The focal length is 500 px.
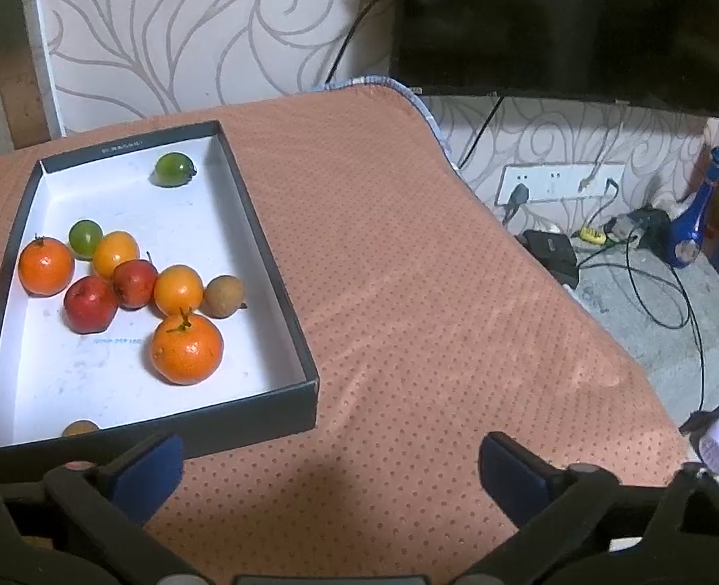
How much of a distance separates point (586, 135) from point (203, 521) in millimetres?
981

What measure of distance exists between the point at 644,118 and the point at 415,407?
99.7cm

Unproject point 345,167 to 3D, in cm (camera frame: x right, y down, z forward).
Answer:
(-1.2, -11.6, 45.8)

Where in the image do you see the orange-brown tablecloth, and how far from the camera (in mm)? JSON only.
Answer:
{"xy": [401, 303], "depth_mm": 324}

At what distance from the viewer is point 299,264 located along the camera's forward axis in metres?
0.345

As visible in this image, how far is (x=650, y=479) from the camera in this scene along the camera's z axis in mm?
222

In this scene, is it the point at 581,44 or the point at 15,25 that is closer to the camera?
the point at 15,25

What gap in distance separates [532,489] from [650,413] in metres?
0.209

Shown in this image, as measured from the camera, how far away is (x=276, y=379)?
0.266 metres

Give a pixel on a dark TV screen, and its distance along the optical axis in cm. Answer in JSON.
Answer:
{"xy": [576, 0], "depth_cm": 61.4}

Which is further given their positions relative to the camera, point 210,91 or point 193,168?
point 210,91

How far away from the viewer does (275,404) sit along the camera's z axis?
0.219m

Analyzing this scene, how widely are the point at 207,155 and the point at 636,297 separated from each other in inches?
34.95

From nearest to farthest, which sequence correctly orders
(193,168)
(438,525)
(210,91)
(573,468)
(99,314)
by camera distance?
(573,468) < (438,525) < (99,314) < (193,168) < (210,91)

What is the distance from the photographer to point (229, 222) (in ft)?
1.213

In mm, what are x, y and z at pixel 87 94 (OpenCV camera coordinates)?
(-361, -273, 569)

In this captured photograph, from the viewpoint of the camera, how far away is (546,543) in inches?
2.64

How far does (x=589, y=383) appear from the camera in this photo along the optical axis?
0.923 ft

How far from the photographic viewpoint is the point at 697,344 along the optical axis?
0.858 meters
